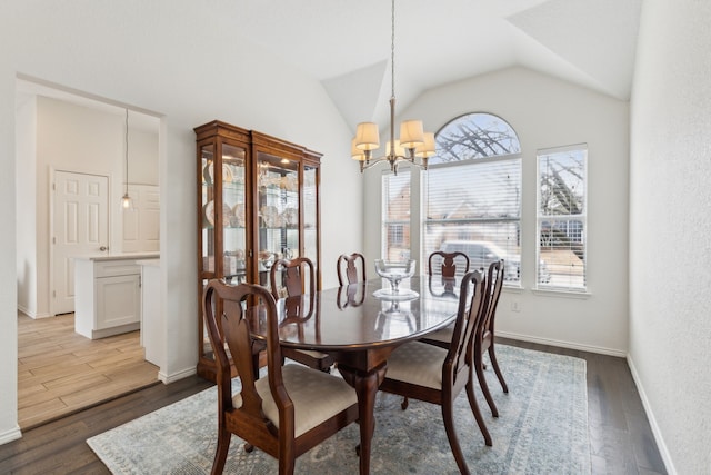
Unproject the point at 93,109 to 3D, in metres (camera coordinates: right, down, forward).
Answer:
(-4.07, -1.99, 5.28)

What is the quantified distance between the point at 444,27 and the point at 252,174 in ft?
7.35

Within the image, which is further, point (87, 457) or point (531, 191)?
point (531, 191)

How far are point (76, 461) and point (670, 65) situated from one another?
376 centimetres

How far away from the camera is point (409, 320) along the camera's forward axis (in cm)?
177

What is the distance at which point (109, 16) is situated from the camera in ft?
7.71

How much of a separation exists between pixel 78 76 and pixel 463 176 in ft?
12.5

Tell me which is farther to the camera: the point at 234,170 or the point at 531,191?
the point at 531,191

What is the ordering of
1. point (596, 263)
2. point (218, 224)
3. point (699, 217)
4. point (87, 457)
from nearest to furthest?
point (699, 217) < point (87, 457) < point (218, 224) < point (596, 263)

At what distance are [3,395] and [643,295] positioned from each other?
13.9 ft

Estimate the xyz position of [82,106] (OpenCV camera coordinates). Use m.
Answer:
(-4.15, -1.99, 5.16)

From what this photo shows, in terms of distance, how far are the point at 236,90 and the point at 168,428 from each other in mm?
2806

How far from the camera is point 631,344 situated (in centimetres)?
305

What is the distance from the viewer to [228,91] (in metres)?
3.15

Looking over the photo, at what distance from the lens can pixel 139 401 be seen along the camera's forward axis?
2.46 m

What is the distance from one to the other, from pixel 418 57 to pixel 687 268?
3116mm

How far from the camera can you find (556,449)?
1.89 m

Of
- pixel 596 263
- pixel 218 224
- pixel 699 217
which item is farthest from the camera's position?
pixel 596 263

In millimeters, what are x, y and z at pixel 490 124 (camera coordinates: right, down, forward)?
(1631, -1369, 4102)

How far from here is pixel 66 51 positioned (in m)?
2.17

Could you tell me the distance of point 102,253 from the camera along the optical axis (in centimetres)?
548

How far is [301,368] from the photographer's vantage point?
1.77m
